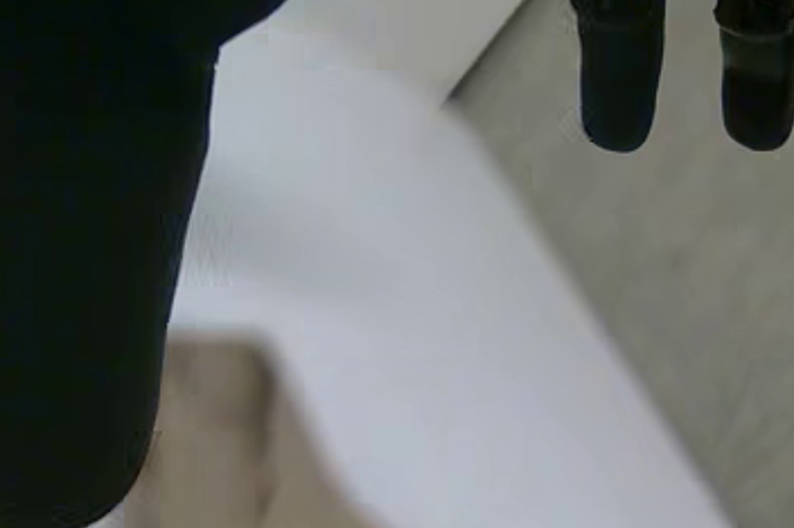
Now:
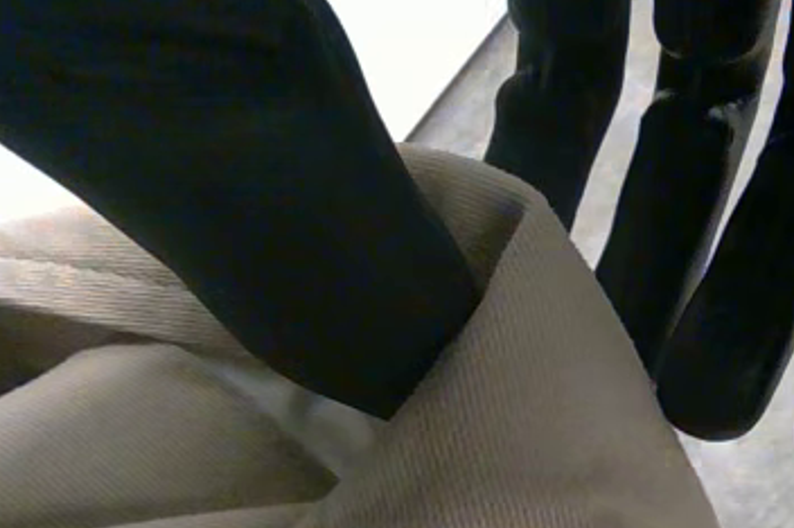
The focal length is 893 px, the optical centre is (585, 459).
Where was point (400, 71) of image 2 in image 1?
out of view
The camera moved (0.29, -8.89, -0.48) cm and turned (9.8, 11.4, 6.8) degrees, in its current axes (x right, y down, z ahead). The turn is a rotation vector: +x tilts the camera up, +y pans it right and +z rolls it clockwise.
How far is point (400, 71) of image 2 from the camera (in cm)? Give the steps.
In image 1: out of view, so can't triangulate
Depth by eye ≈ 89.9 cm
